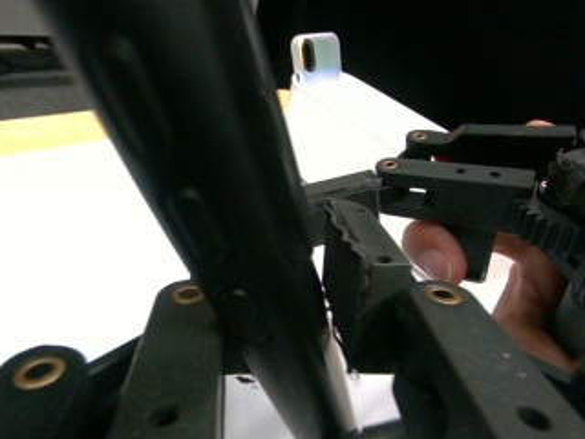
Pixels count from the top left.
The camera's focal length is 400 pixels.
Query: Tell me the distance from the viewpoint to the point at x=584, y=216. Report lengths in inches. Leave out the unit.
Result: 4.8
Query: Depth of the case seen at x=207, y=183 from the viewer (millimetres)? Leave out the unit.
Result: 50
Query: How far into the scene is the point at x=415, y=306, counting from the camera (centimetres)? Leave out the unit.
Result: 7.4
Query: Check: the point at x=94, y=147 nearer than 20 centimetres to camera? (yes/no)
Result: No
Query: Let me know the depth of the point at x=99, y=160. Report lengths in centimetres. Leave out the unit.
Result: 36.2
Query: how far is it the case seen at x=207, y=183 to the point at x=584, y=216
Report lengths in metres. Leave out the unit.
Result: 0.120
